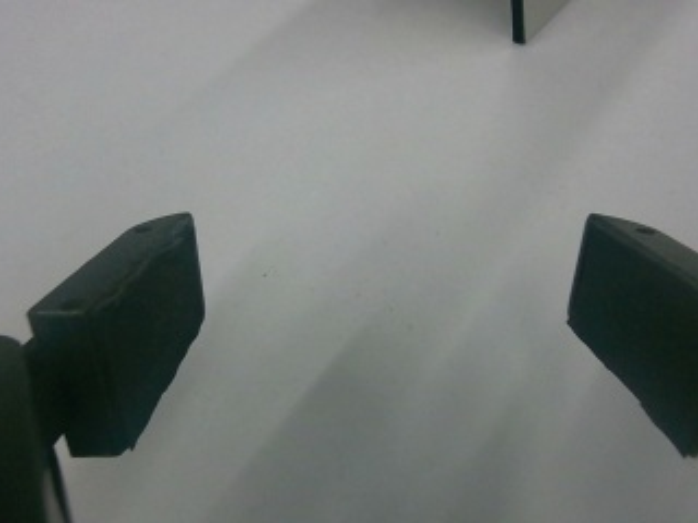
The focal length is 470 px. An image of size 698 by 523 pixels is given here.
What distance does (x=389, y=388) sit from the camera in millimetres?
124

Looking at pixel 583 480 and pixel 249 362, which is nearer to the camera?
pixel 583 480

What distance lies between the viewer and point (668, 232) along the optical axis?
5.41 inches

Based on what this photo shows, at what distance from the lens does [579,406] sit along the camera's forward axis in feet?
0.379

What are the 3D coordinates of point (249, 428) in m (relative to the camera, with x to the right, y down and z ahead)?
(-0.026, 0.043, 0.123)

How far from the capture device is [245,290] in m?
0.145

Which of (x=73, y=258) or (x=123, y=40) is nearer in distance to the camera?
(x=73, y=258)

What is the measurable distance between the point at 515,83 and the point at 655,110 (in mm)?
49

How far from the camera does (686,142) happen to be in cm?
15.4

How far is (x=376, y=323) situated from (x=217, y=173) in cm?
8.5

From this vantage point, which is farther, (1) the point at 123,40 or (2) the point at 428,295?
(1) the point at 123,40

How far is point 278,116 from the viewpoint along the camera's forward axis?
18.5cm

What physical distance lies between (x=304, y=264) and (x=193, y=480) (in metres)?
0.066

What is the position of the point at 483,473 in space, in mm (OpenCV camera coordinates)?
(32, 50, 110)

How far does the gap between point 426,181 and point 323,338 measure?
2.52 inches

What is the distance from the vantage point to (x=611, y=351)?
0.087 meters

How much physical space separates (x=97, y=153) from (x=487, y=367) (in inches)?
6.53

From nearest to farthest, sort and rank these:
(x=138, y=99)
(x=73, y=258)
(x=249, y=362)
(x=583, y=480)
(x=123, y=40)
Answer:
(x=583, y=480)
(x=249, y=362)
(x=73, y=258)
(x=138, y=99)
(x=123, y=40)

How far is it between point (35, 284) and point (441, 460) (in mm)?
139

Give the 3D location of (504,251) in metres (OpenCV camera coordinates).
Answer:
(0.047, -0.003, 0.141)

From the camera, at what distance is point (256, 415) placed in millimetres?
124

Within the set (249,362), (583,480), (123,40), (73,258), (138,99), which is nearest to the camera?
(583,480)

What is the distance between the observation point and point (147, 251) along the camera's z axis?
8.2 centimetres
